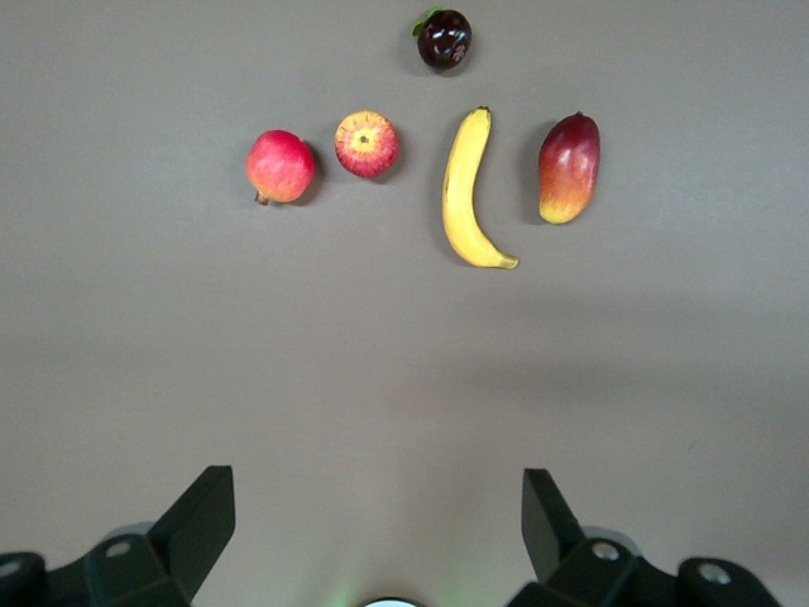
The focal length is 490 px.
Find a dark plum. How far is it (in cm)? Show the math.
Pixel: (445, 37)
Opposite edges: (417, 39), (470, 39)
Size in pixels = 470 − 417 = 53 px
True size ≈ 5.9 cm
Depth = focal length × true size / size in pixels = 490 × 5.9 / 53 = 54.5 cm
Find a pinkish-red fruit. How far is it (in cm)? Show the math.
Pixel: (279, 165)
Opposite edges: (279, 130), (279, 201)
Size in pixels = 201 − 130 = 71 px
True size ≈ 7.7 cm
Depth = focal length × true size / size in pixels = 490 × 7.7 / 71 = 53.1 cm
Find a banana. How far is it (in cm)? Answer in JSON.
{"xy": [470, 243], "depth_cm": 58.0}
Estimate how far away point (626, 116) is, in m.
0.583
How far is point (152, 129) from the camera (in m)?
0.602
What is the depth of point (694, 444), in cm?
64.6
